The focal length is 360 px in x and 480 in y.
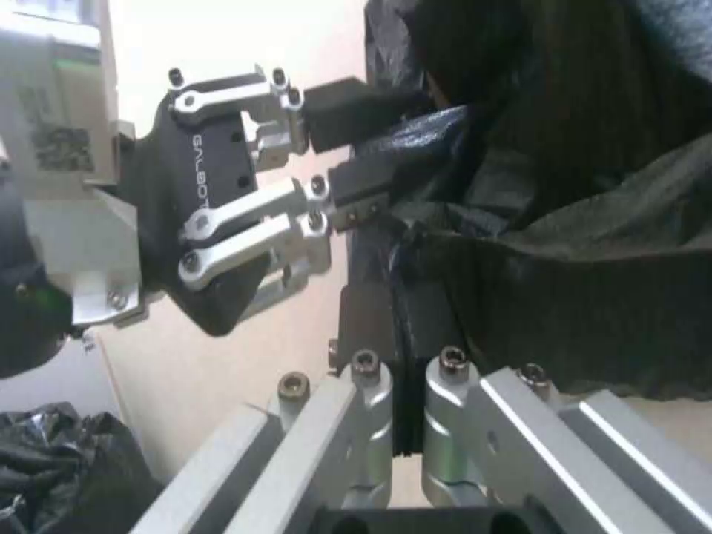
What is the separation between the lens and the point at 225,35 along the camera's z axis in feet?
1.48

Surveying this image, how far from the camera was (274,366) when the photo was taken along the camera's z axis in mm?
580

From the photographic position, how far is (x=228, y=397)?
0.69 m

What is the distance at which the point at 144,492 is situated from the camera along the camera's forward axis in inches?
34.71

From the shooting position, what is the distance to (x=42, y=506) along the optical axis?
73.1 cm

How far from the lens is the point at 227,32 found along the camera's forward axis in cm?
45.0

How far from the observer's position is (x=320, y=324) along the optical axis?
0.48 metres
